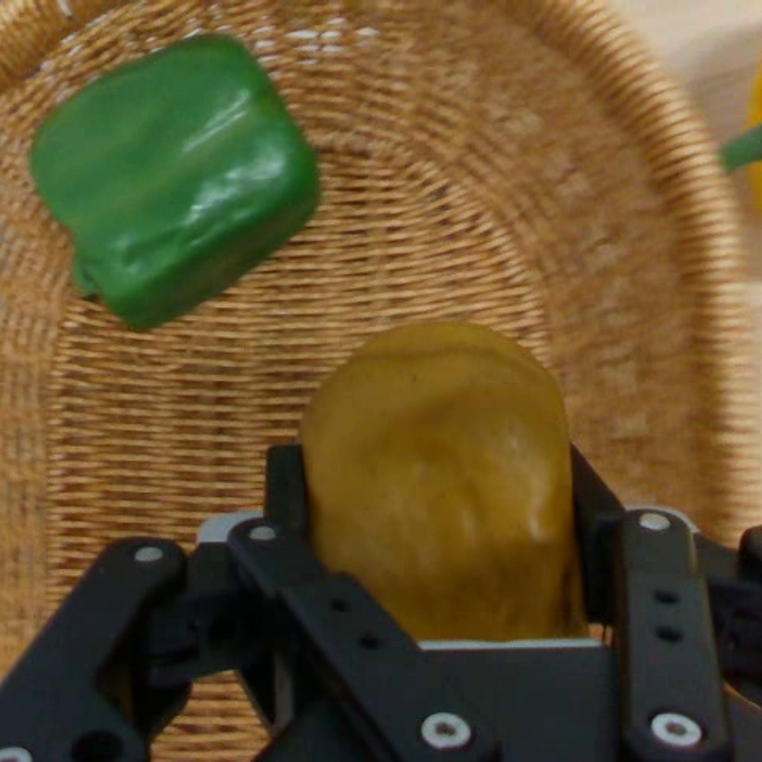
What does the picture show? A black gripper holds a yellow-brown object over a woven basket with a green pepper in it.
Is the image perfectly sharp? No, the image looks somewhat soft and slightly blurry.
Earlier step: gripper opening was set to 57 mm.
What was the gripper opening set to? The gripper opening was set to 57 mm.
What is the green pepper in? Basket
Is the green pepper at (176,176)'s width under 3.2 centimetres? Reply YES or NO. NO
